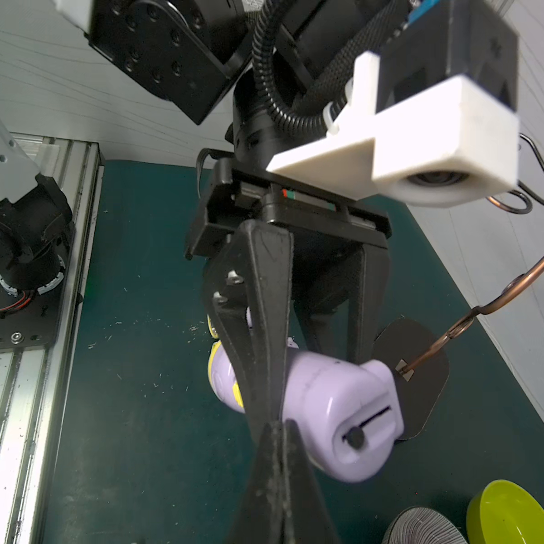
Measured left/right from the fingertips, the small black plug knob at pixel <353, 437> sits 24mm right.
